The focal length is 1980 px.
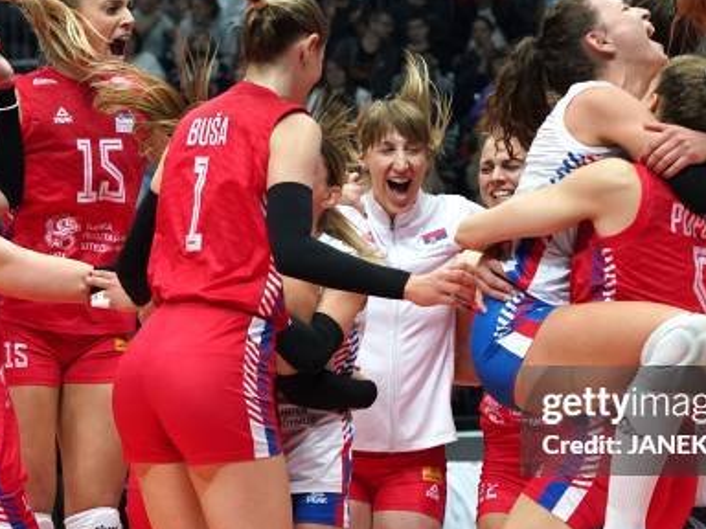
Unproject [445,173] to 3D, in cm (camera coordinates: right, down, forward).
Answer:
(58, -57, 1245)

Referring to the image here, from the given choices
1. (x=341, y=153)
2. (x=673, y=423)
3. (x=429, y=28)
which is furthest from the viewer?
(x=429, y=28)

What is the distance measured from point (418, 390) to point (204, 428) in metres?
1.45

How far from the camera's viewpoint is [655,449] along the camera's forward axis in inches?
194

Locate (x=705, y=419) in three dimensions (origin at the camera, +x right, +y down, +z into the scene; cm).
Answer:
(93, 41, 523)

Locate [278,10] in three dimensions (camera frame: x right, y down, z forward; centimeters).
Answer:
(-20, -67, 523)

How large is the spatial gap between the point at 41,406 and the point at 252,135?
1.74 metres

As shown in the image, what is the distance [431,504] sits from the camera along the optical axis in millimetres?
6157

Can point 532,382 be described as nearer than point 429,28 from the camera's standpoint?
Yes

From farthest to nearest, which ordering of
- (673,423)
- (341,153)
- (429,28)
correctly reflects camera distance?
(429,28) > (341,153) > (673,423)

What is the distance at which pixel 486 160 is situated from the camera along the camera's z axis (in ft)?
22.0

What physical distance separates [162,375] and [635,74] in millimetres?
1566

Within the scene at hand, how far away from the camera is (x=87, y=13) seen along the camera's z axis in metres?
6.67

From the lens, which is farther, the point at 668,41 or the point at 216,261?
the point at 668,41

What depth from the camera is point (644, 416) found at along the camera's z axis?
4890 mm

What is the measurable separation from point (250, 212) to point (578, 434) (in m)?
1.01

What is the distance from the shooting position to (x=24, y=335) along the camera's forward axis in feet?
21.2

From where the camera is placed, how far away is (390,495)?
6.17 metres

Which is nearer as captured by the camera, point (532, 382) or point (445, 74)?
point (532, 382)

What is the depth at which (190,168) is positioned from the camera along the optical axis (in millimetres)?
5128

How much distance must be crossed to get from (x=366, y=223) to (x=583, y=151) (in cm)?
151

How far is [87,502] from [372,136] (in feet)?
4.98

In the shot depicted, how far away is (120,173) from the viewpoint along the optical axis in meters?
6.66
